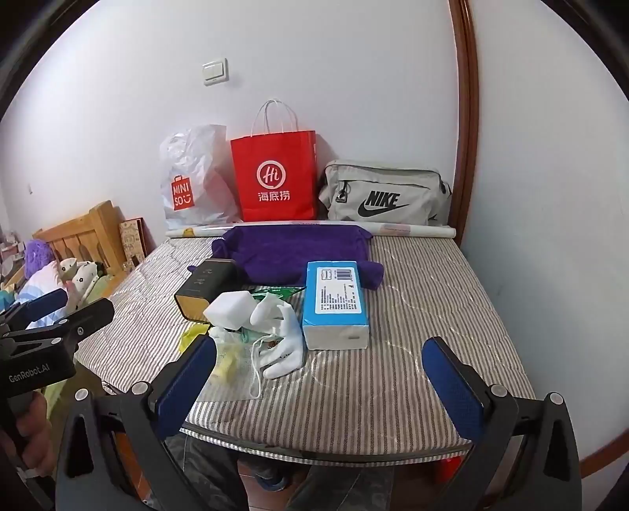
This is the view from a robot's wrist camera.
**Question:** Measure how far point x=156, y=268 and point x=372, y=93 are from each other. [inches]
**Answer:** 31.8 inches

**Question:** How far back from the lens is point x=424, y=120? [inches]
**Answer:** 24.2 inches

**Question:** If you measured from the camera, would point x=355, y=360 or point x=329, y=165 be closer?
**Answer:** point x=355, y=360

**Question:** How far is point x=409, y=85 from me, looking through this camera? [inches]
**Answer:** 21.8 inches

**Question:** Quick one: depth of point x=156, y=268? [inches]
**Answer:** 22.0 inches

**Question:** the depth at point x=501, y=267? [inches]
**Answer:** 20.9 inches

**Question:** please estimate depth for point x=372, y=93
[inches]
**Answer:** 23.1 inches

